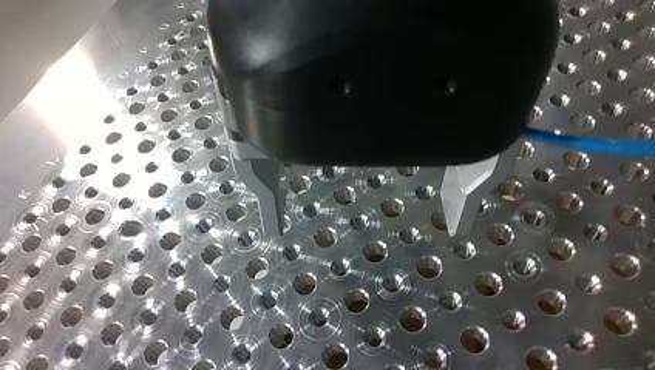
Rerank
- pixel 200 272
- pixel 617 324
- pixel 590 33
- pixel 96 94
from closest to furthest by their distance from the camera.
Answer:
pixel 617 324 → pixel 200 272 → pixel 590 33 → pixel 96 94

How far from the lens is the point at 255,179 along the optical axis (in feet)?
0.465

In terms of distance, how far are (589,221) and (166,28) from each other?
0.239 m

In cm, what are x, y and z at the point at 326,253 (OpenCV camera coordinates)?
(-0.2, 2.0, 17.7)

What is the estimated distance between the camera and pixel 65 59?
10.64 inches

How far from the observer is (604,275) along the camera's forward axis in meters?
0.157

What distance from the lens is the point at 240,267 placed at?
0.588ft

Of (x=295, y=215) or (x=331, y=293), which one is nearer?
(x=331, y=293)

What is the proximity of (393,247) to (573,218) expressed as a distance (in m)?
0.065

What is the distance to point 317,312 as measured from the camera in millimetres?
165

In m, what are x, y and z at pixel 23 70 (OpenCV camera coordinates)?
(-0.178, -0.075, 0.271)

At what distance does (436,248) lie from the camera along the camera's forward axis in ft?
0.561

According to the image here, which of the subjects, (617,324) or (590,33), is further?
(590,33)

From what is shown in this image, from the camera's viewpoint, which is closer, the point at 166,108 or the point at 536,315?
the point at 536,315

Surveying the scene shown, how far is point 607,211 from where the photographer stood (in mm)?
168

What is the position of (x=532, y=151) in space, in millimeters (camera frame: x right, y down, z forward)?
(79, -19, 187)

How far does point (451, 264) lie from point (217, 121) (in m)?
0.129

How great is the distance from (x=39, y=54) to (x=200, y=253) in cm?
18.5

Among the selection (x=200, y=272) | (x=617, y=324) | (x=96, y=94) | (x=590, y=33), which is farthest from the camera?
(x=96, y=94)

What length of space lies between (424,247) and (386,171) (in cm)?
3.7

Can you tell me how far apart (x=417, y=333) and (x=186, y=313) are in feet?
0.274

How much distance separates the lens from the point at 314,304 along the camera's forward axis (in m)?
0.167

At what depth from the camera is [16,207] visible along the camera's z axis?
21.4 cm
